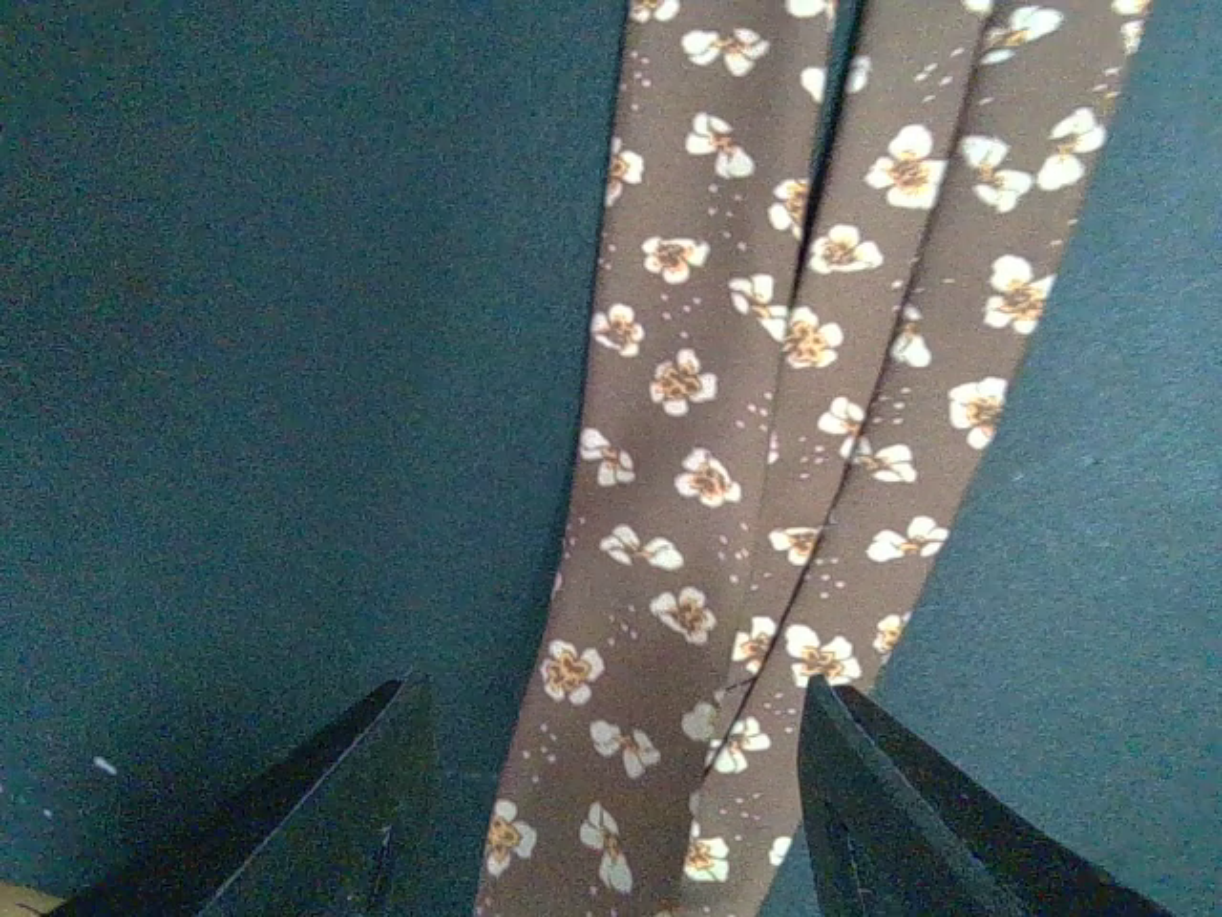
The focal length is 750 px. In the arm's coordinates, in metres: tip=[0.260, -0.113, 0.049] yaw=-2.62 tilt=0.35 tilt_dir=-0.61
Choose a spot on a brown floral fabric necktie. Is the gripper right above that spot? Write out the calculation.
Brown floral fabric necktie: pixel (795, 386)
Spot straight below the gripper: (650, 628)
Error right in the picture ≈ 0.023 m
Error up in the picture ≈ 0.042 m
Picture right, in the arm's axes = (cos(yaw), sin(yaw)) = (cos(-2.62), sin(-2.62)) = (-0.867, -0.498)
Picture up, in the arm's axes = (-sin(yaw), cos(yaw)) = (0.498, -0.867)
Move = error right * picture right + error up * picture up = 0.023 * (-0.867, -0.498) + 0.042 * (0.498, -0.867) = (0.001, -0.048) m
Target = tip + move = (0.260, -0.113) + (0.001, -0.048) = (0.261, -0.161) m
Distance to move = sqrt(0.001^2 + (-0.048)^2) = 0.048 m
Lined up (within 0.02 m)? 0.048 >= 0.02, so no
